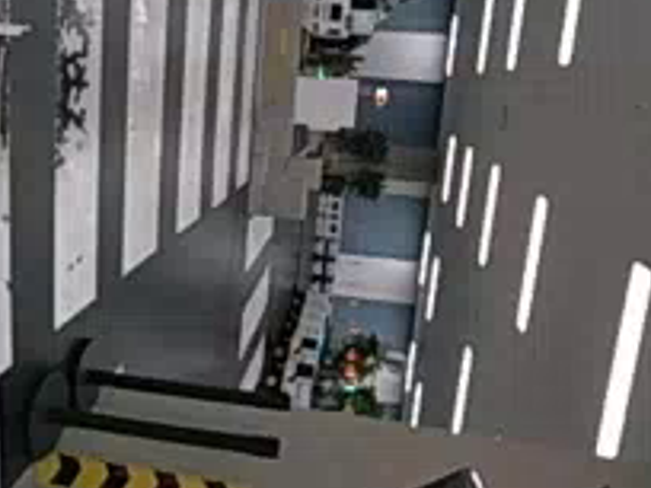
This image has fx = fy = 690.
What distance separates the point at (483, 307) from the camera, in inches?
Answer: 335.7 inches
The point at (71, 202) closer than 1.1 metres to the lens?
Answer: no
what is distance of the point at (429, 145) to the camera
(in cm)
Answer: 1362.6 centimetres
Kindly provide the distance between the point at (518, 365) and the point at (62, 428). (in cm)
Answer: 488.7 centimetres
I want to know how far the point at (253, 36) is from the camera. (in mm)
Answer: 5942 millimetres
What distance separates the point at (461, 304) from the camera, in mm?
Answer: 9839 millimetres
